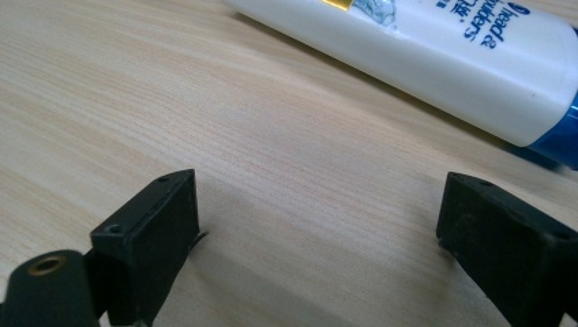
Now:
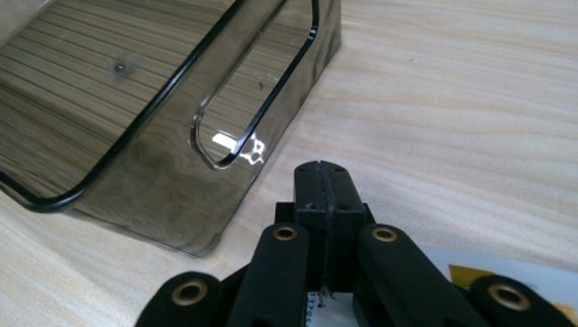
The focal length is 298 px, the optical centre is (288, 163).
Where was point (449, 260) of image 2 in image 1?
out of view
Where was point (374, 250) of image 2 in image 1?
on the gripper
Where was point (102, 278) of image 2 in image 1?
out of view
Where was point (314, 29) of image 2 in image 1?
out of view
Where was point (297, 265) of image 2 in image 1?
on the gripper
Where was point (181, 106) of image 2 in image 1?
out of view
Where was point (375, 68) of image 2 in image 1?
out of view
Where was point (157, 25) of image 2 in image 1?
out of view
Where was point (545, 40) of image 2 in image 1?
out of view
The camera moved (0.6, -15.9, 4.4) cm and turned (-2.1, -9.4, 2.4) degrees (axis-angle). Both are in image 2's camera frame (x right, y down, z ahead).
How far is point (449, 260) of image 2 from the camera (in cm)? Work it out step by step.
Match in image 1: out of view, so can't triangulate
Estimated depth ≈ 11.7 cm
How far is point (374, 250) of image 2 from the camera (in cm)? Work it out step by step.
Match in image 1: it moves with the camera, so can't triangulate
Estimated depth ≈ 6.5 cm
